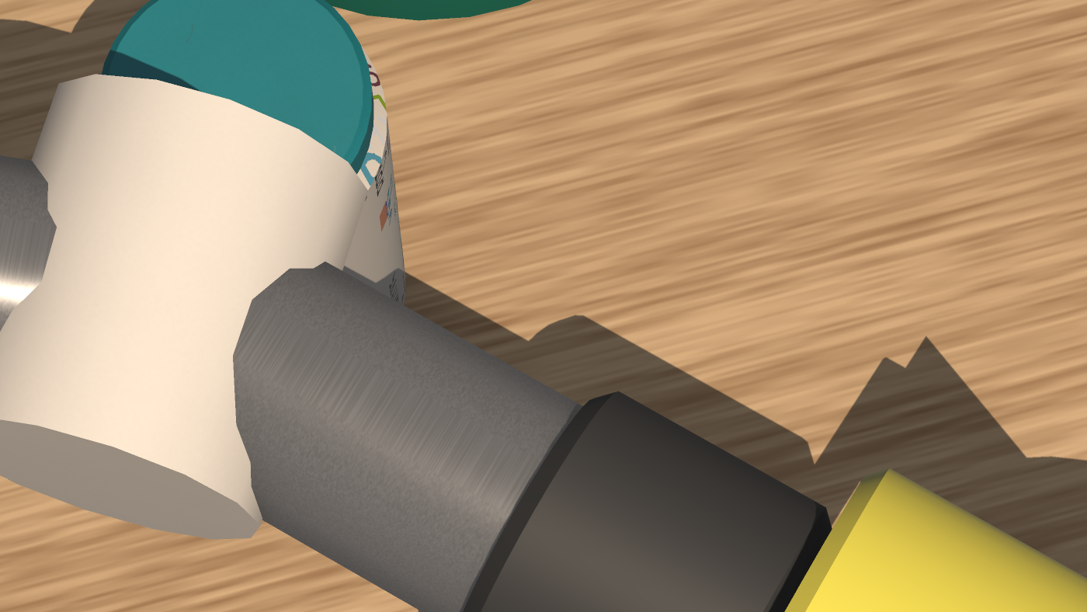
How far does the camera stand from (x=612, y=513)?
520mm

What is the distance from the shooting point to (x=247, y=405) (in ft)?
1.75

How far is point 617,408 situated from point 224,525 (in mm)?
69

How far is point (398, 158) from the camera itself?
94.1cm

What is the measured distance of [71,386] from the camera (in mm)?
523

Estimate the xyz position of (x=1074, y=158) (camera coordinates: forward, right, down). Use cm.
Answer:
(94.1, 14.8, -4.1)

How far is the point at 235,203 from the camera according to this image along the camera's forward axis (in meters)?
0.54

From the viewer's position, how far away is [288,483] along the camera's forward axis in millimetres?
534

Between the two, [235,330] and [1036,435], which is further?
[1036,435]

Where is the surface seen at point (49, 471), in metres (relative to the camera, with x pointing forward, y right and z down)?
(0.551, -0.080, 0.027)

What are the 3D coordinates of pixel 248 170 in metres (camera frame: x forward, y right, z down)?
(0.537, -0.047, -0.021)

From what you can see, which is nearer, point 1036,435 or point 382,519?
point 382,519

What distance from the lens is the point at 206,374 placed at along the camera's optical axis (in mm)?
528

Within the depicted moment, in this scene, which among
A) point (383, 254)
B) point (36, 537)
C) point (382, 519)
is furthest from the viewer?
point (36, 537)

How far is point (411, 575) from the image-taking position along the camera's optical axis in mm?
533

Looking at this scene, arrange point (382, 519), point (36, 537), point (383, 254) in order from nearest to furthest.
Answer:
1. point (382, 519)
2. point (383, 254)
3. point (36, 537)

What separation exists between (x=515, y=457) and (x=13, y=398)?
7.8 centimetres

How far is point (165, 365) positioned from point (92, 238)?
2.4 centimetres

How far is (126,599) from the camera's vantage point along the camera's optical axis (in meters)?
0.90

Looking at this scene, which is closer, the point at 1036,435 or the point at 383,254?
the point at 383,254

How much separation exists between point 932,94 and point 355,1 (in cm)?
16.3

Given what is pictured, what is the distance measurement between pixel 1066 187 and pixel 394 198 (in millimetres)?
204

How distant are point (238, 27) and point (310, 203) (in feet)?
0.83
